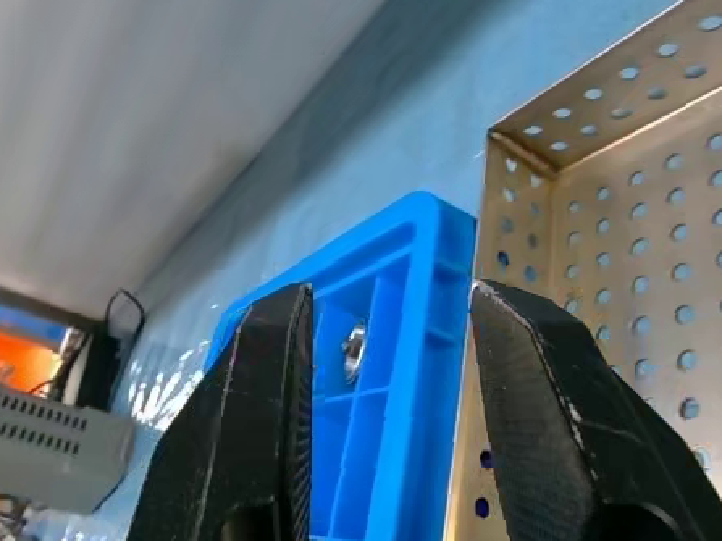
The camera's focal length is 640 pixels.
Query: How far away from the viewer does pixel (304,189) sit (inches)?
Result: 21.2
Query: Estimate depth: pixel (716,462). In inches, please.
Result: 7.0
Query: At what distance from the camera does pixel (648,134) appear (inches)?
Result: 9.4
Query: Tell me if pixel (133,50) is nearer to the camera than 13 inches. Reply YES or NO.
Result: NO
